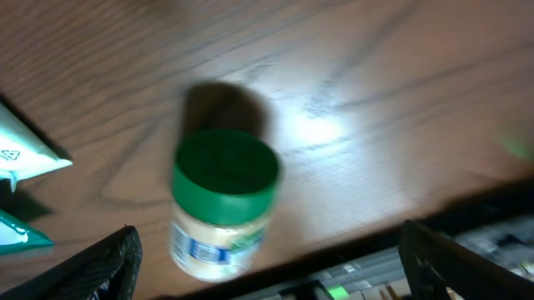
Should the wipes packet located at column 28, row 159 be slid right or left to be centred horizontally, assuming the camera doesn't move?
right

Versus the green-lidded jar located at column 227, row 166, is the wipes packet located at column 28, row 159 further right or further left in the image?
left

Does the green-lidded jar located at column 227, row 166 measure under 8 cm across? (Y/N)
Y

